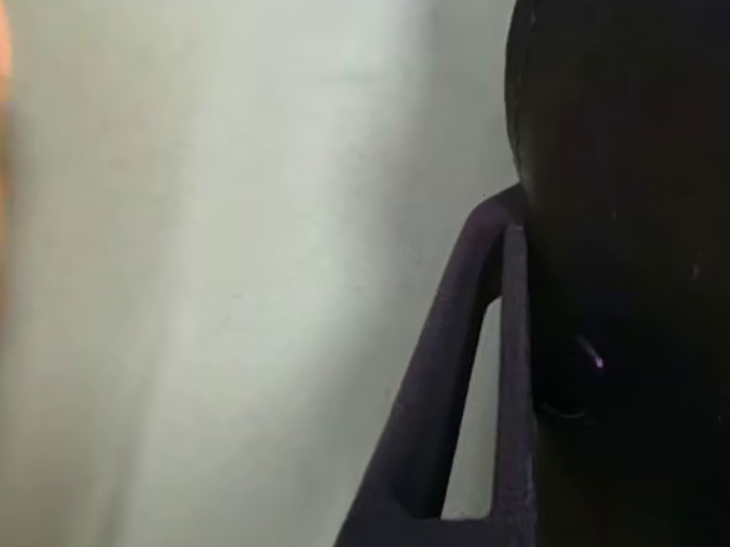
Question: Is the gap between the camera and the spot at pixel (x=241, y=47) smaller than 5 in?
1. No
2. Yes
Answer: 1

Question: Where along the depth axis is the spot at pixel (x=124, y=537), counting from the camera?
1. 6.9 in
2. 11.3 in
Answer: 1

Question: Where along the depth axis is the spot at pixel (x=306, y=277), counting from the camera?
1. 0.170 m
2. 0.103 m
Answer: 1

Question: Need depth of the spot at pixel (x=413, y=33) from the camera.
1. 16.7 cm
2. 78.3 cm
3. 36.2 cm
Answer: 1

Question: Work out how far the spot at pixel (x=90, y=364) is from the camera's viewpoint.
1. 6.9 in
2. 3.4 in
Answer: 1

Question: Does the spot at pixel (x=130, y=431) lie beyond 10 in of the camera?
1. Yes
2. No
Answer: 2

